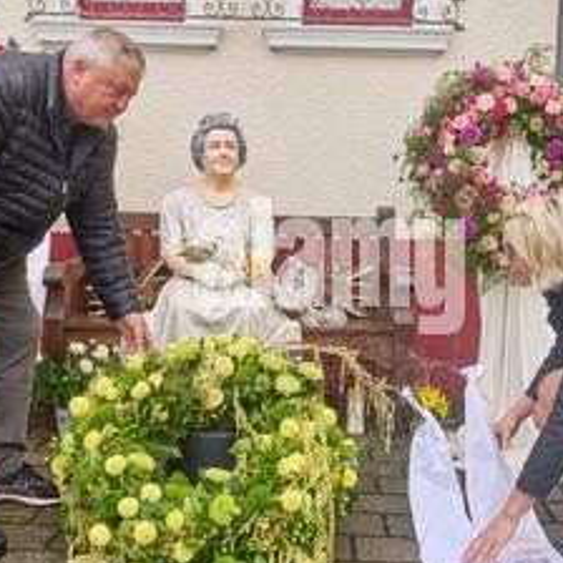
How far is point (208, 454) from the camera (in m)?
3.465
